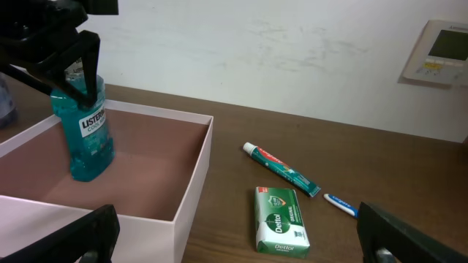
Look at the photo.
**How distant is the mouthwash bottle at (90, 142) from the gripper fingertips?**
27.3 cm.

